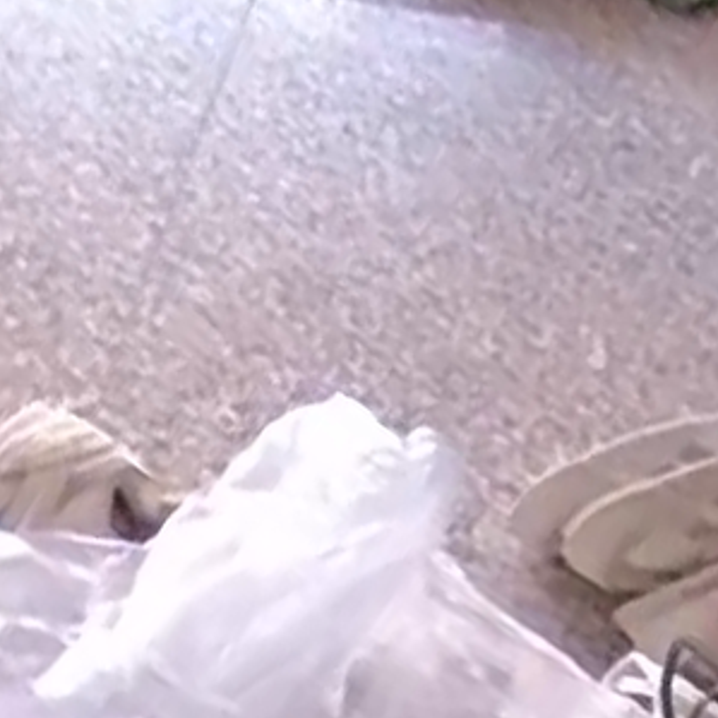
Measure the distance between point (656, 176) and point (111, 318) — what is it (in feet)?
1.594

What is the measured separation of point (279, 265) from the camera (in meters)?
1.144

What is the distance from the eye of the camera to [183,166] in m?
1.209

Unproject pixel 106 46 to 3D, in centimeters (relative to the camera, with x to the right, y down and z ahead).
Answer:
(-22.8, -28.2, 130.1)

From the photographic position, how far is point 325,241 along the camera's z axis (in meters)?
1.163

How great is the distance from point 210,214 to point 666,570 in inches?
18.89

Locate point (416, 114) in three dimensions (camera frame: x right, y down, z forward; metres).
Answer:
(0.051, -0.217, 1.265)

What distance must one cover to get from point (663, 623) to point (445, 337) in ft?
1.023

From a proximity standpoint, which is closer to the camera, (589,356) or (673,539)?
(673,539)

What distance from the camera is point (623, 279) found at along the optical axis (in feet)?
3.779

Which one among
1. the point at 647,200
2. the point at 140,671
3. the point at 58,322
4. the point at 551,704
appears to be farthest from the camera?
the point at 647,200

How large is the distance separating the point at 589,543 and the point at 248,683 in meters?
0.325

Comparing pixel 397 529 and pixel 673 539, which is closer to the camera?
pixel 397 529

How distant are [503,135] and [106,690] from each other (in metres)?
0.734

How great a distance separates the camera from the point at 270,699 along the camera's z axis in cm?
67.8

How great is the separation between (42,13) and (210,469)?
528 mm

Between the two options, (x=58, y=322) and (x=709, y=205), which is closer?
(x=58, y=322)

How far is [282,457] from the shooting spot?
0.711m

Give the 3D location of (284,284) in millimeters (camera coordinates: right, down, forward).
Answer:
(-58, -59, 1132)

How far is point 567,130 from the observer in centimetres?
126.9

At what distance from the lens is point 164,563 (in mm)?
696

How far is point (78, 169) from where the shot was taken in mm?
1198

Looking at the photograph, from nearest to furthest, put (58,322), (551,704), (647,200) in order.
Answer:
(551,704), (58,322), (647,200)
